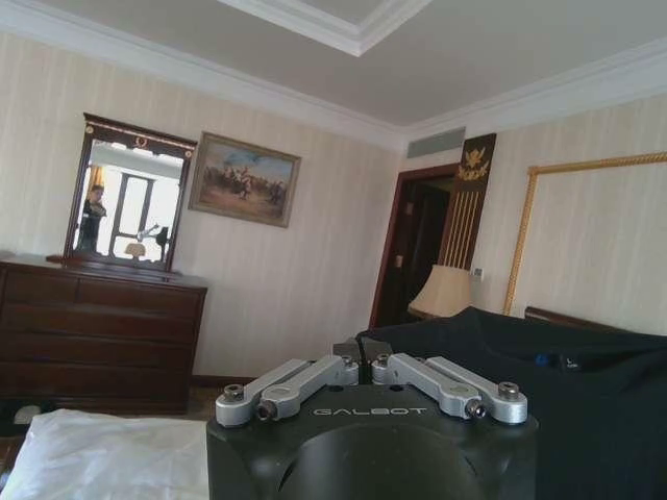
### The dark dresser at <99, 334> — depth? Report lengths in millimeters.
2511 millimeters or so.

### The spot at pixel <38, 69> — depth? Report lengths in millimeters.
2636 millimeters or so.

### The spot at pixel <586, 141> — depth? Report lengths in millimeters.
2116 millimeters or so.

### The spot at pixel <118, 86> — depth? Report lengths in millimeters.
2825 millimeters or so.

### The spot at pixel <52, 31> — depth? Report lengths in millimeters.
2642 millimeters or so.

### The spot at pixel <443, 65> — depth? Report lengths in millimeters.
2430 millimeters or so.

